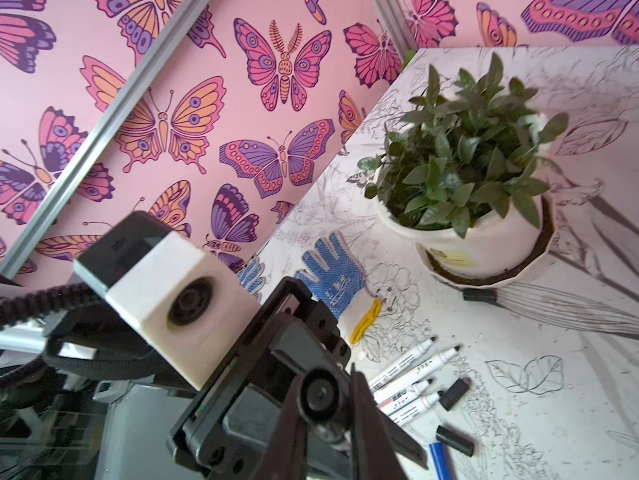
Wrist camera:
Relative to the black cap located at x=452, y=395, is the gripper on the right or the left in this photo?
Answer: left
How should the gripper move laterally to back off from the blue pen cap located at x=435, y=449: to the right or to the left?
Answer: left
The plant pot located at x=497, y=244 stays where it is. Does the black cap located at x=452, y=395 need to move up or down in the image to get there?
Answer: up
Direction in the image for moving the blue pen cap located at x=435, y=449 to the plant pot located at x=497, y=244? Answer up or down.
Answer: up
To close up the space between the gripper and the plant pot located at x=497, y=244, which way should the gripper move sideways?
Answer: right
